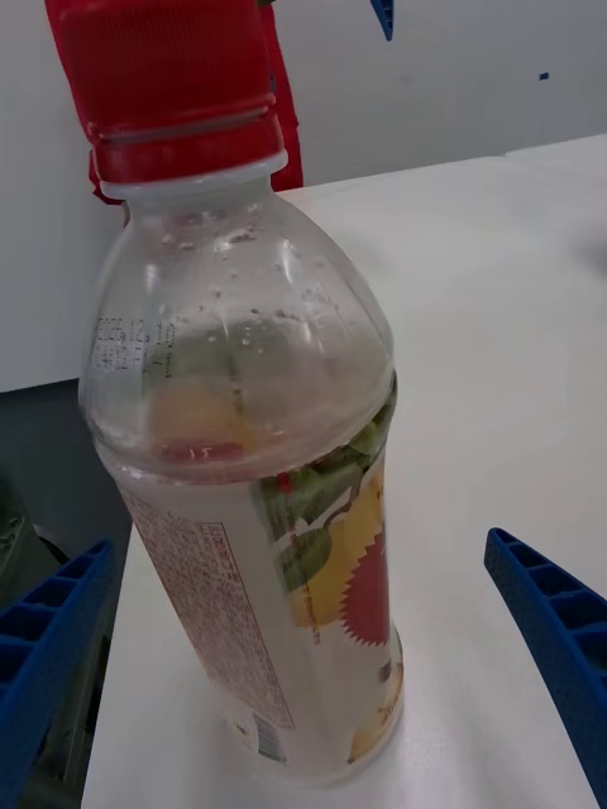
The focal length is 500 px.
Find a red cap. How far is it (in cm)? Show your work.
Pixel: (144, 91)
Edges: (74, 95), (267, 62)
Size in the image = √((267 - 74)² + (95 - 62)²) = 196 px
Real size ≈ 2.9 cm
Distance = focal length · real size / size in the image = 500 · 2.9 / 196 = 7.4 cm
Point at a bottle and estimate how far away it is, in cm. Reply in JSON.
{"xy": [245, 400], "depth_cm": 8.1}
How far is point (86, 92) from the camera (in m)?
0.071
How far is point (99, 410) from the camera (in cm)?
9.0
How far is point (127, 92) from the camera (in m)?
0.068
